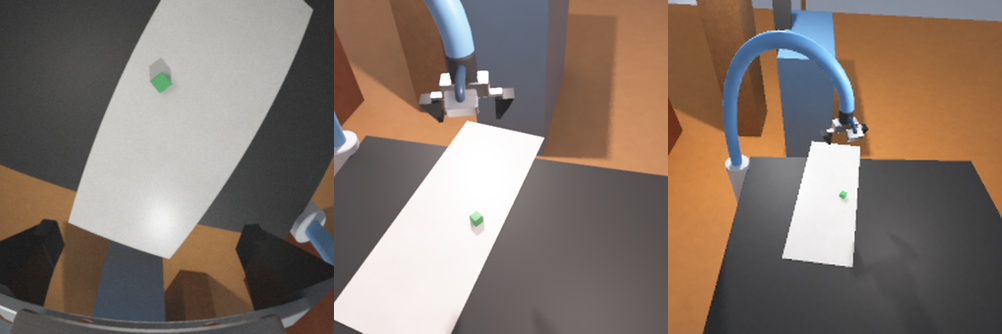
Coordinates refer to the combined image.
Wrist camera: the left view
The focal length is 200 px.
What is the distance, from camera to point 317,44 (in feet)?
0.755

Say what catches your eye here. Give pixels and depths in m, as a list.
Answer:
- cube [161,82]: 0.233 m

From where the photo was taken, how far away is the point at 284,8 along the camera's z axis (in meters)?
0.207

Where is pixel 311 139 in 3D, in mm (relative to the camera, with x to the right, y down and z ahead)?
(261, -50, 298)

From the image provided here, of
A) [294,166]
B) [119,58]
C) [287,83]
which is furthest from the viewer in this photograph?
[294,166]

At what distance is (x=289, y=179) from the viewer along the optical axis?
0.328 meters

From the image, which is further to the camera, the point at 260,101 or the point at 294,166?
the point at 294,166

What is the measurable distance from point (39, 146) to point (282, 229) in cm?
49.8

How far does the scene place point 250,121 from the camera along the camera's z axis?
0.917 feet

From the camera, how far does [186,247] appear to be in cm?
130.7

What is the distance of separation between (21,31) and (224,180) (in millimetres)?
401

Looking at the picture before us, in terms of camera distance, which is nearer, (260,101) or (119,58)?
(119,58)

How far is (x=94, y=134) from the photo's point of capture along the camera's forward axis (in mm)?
275

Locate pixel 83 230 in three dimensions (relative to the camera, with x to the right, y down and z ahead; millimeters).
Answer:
(-543, 422, 1204)

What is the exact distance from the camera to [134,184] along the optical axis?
1.013 ft

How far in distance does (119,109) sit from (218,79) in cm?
14.2

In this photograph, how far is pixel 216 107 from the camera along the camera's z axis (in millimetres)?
269

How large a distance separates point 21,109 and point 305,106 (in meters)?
0.459
